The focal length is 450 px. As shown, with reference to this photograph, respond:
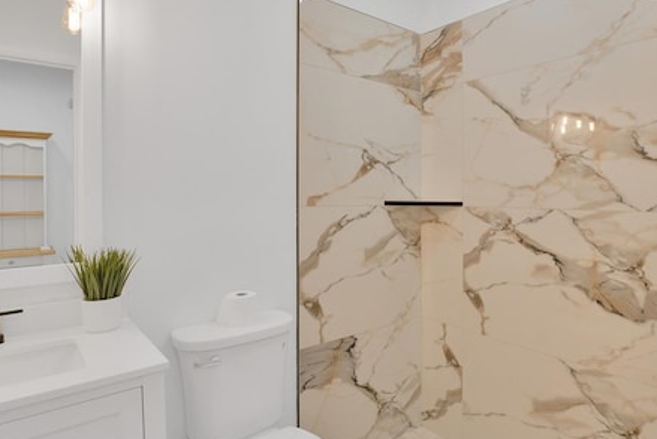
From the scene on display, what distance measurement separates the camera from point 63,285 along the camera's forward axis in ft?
4.81

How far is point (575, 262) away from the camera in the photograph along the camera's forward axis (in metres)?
1.76

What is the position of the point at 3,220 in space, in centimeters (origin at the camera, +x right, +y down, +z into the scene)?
(-95, 1, 140)

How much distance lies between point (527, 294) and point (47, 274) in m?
1.80

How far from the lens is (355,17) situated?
2150 mm

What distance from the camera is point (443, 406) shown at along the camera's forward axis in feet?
7.54

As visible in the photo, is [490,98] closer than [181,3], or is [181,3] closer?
[181,3]

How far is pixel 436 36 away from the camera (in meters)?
2.34

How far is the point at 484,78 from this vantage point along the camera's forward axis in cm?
211

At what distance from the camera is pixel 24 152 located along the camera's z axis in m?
1.44

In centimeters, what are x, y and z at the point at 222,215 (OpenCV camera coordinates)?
(-39, -1, 174)

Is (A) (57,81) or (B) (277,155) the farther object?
(B) (277,155)

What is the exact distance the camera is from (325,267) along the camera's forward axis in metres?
2.03

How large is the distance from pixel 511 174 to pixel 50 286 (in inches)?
71.0

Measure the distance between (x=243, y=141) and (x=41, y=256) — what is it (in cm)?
77

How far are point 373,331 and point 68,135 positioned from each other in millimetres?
1493

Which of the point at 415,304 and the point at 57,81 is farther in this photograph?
the point at 415,304

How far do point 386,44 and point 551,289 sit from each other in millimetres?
1386

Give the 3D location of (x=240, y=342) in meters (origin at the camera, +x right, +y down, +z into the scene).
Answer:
(-0.30, 0.42, 1.55)

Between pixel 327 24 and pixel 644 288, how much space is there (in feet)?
5.41

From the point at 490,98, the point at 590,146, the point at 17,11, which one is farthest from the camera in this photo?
the point at 490,98

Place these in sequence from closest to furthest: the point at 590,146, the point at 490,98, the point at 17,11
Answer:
the point at 17,11 → the point at 590,146 → the point at 490,98

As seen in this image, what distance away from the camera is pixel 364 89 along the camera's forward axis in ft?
7.15
